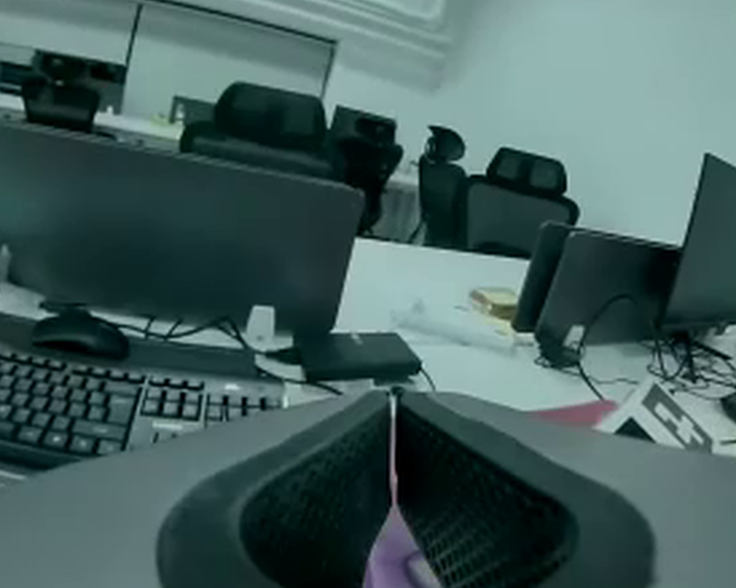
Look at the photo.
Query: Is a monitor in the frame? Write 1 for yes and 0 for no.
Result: 1
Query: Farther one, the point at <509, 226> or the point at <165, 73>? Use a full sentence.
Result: Looking at the point at <509, 226> and the point at <165, 73>, the one further back is the point at <165, 73>.
